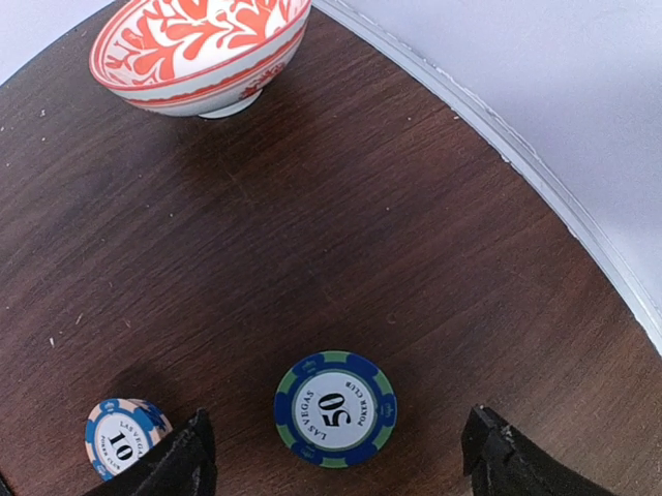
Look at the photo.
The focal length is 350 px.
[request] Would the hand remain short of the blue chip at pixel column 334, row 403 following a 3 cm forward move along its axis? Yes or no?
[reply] No
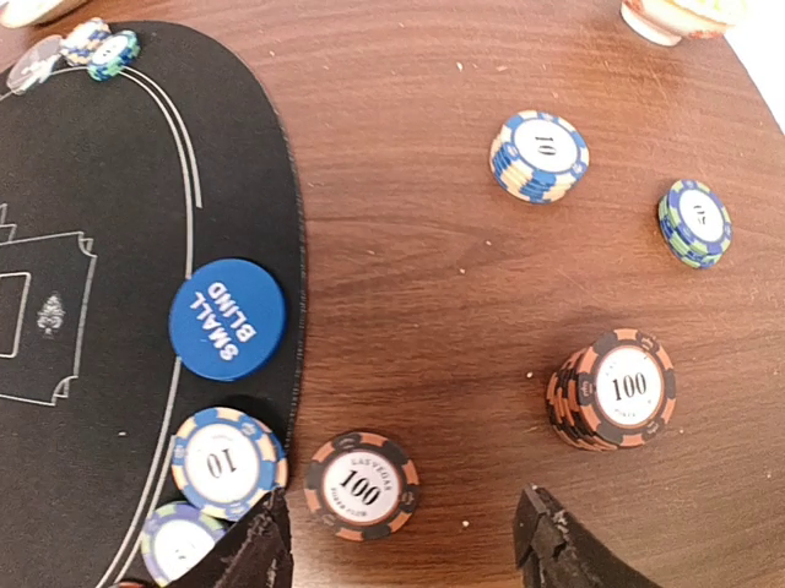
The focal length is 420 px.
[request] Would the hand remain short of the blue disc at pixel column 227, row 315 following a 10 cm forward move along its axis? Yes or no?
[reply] No
